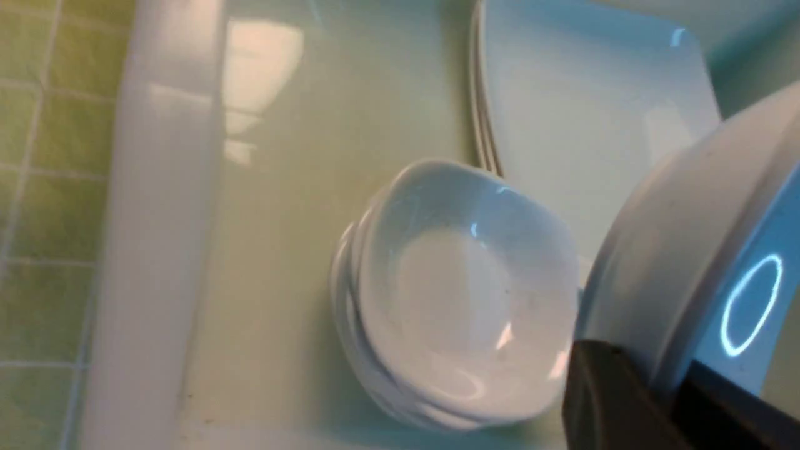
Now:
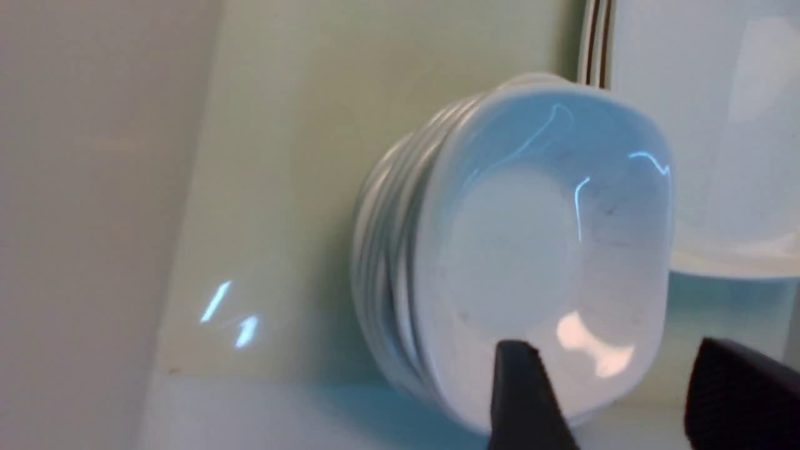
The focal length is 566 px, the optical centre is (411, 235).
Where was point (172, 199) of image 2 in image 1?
[197, 295]
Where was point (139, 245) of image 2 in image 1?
[177, 329]
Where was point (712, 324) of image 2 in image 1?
hidden
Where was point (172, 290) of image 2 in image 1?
[203, 359]
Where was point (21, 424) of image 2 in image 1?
out of view
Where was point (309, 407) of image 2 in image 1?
[317, 439]
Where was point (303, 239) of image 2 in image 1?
[293, 312]
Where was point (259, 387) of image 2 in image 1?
[275, 426]
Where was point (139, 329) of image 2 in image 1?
[183, 389]
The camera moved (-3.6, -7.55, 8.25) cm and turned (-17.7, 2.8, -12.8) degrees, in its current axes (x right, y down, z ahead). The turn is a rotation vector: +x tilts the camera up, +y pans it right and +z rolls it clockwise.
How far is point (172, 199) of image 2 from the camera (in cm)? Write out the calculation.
In image 1: (197, 295)
Lens distortion: small
With the camera's turn undone = (197, 295) rotated by (17.7, -2.8, 12.8) degrees = (170, 64)
Disparity in y = 64 - 199 = -135 px
Pixels from centre = 64 - 235 = -171 px
Depth = (focal length × move down - pixels from centre × move ahead) / disparity = (566 × (-7.55) - (-171) × 8.25) / (-135) = (-4273.3 - (-1410.75)) / (-135) = -2862.55 / (-135) = 21.2 cm
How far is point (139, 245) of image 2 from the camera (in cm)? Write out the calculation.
In image 1: (177, 329)
Lens distortion: small
With the camera's turn undone = (177, 329) rotated by (17.7, -2.8, 12.8) degrees = (145, 95)
Disparity in y = 95 - 245 = -150 px
Pixels from centre = 95 - 235 = -140 px
Depth = (focal length × move down - pixels from centre × move ahead) / disparity = (566 × (-7.55) - (-140) × 8.25) / (-150) = (-4273.3 - (-1155)) / (-150) = -3118.3 / (-150) = 20.8 cm
